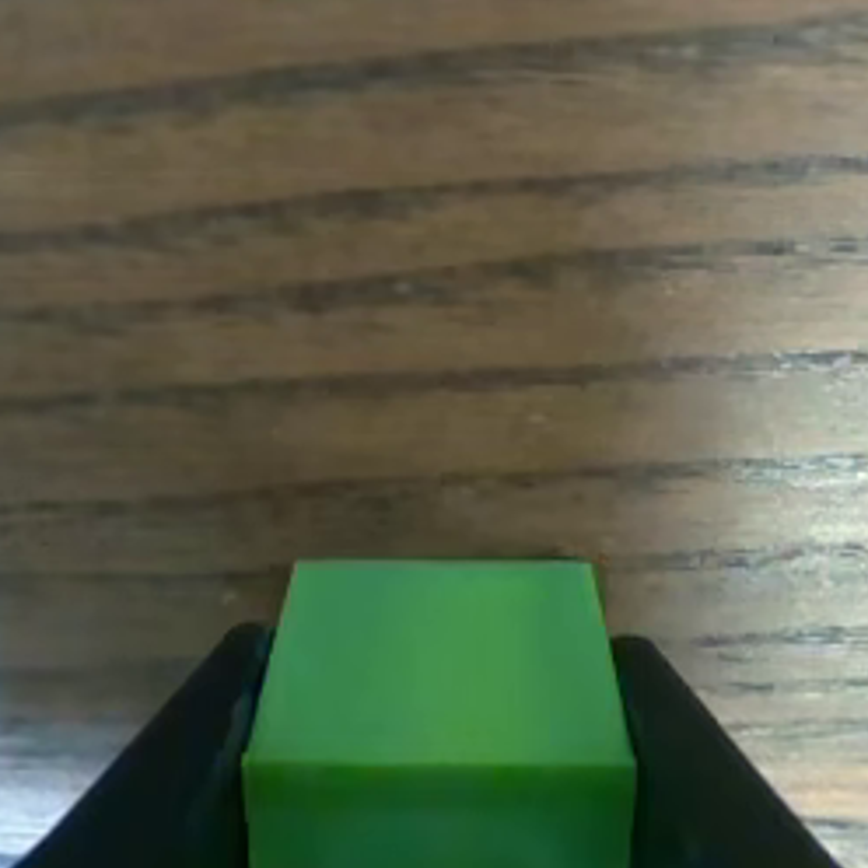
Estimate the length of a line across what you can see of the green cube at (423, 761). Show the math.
True size ≈ 2.5 cm
Opposite edges: (246, 761), (631, 761)
Apparent size = 631 - 246 = 385 px
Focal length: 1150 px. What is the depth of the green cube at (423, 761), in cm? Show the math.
Distance = focal length * true size / apparent size = 1150 * 2.5 / 385 = 7.5 cm
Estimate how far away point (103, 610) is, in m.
0.103
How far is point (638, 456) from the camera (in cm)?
9.9
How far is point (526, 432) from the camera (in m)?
0.098
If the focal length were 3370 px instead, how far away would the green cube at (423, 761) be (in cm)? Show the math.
Distance = focal length * true size / apparent size = 3370 * 2.5 / 385 = 21.9 cm
